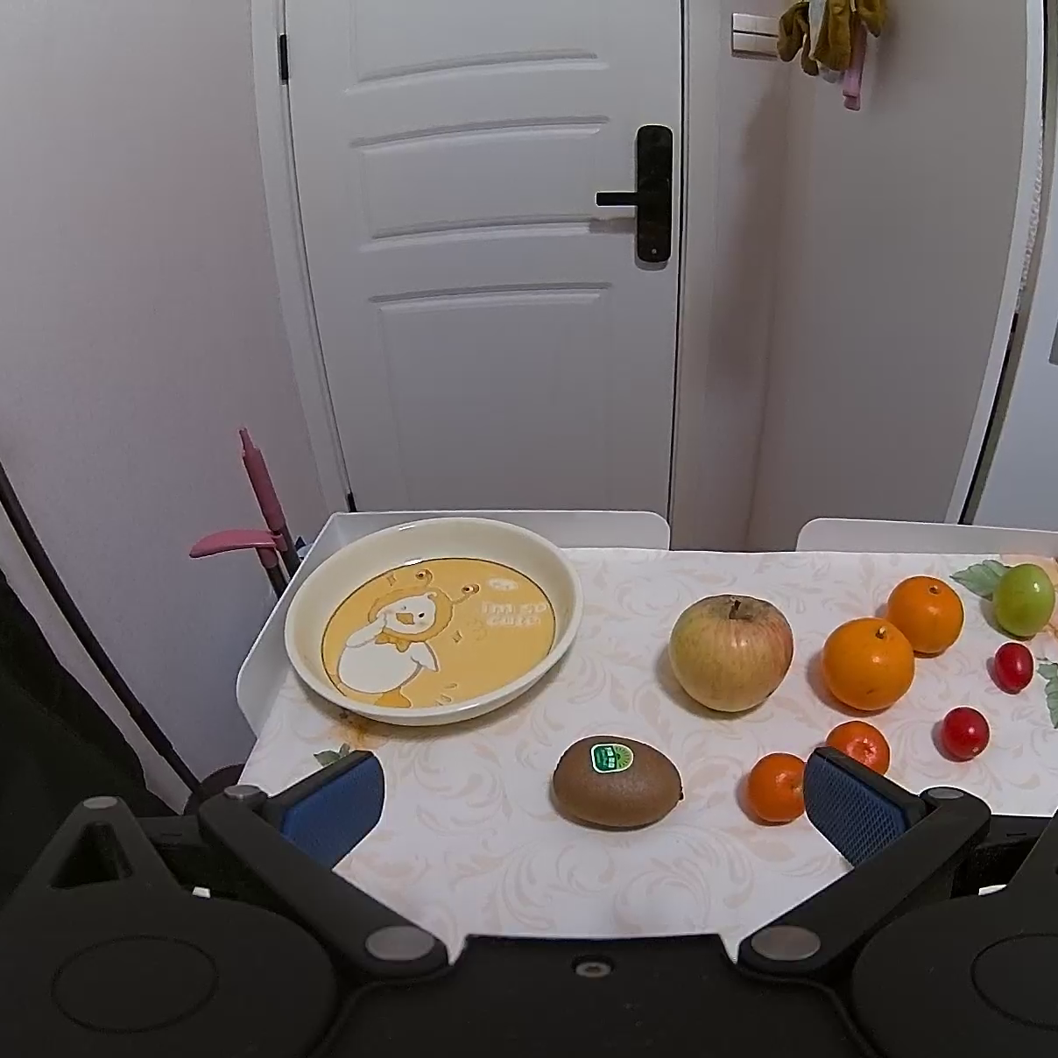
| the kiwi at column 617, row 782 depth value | 31.3 cm. |
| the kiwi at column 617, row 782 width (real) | 6.7 cm. |
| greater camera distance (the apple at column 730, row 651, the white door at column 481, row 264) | The white door. |
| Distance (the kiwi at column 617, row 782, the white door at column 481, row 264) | 114.0 cm. |
